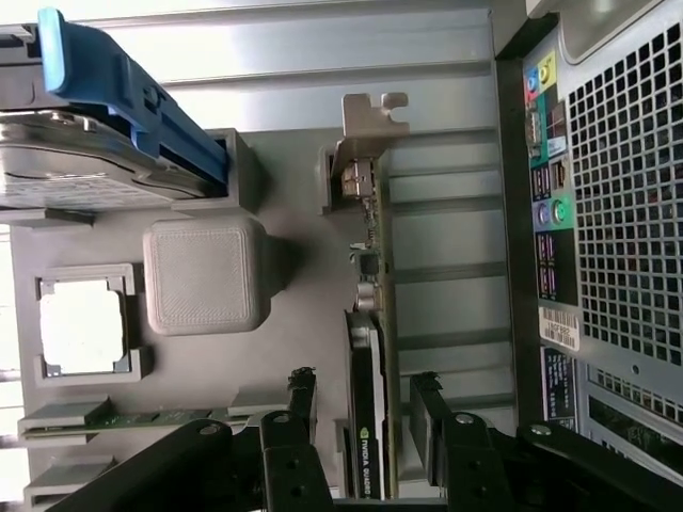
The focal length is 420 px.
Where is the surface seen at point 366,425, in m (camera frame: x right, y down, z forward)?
(0.011, 0.066, 0.169)

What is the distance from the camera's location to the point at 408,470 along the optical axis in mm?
251

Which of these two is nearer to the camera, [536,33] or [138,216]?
[536,33]

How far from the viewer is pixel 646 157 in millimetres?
147

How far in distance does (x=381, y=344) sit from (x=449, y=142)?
13.7cm

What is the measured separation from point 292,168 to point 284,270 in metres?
0.059

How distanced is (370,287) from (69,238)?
0.593ft

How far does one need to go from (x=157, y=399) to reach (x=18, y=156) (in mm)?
172

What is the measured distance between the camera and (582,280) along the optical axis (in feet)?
0.627

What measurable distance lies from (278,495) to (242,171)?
0.539 feet

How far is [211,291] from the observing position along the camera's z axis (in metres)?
0.101

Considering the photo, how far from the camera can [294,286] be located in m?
0.242

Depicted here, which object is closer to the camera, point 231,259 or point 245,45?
point 231,259

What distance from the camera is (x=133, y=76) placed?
103 mm

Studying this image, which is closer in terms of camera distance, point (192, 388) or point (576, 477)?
point (576, 477)

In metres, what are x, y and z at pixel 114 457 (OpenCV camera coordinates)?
(-0.131, 0.113, 0.241)

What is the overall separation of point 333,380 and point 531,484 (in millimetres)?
158

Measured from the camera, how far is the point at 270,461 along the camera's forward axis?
8.4 centimetres

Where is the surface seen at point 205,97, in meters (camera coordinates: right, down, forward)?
(-0.079, -0.096, 0.244)

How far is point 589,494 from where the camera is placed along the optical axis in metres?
0.082

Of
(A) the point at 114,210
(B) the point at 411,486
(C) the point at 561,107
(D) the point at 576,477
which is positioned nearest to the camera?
(D) the point at 576,477

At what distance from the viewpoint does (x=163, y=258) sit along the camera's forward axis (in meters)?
0.101

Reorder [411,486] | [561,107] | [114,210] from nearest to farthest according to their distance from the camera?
[561,107]
[114,210]
[411,486]
